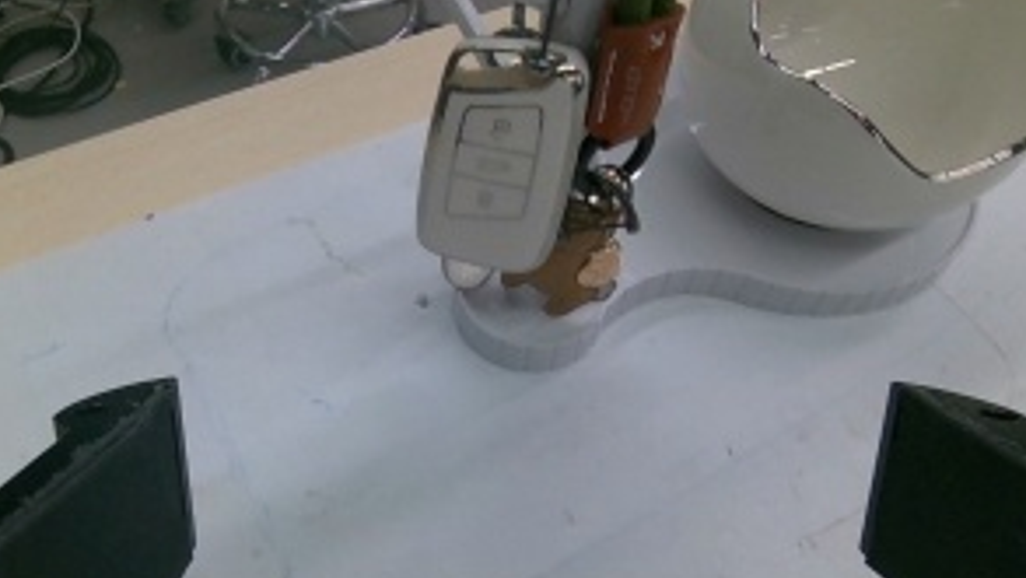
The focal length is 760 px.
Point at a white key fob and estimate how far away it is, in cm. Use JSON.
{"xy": [509, 103], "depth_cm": 18.9}
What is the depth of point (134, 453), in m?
0.08
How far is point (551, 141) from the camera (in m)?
0.19
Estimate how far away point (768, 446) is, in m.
0.27
